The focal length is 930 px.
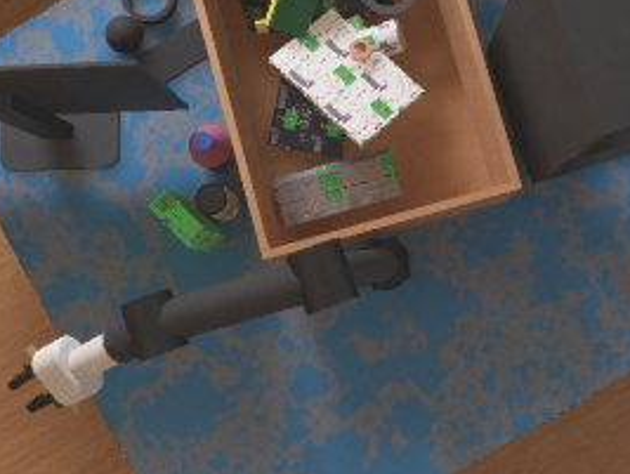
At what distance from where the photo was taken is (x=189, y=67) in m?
1.64

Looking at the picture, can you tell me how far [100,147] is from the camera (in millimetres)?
1641

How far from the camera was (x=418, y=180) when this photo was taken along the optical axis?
159.9 centimetres

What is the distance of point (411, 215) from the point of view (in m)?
1.38

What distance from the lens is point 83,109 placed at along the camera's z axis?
1.52 metres

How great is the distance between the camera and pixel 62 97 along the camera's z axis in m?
1.43

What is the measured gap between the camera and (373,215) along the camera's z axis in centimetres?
160.2

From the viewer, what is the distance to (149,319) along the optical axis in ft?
3.62

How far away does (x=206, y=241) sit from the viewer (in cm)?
153.6
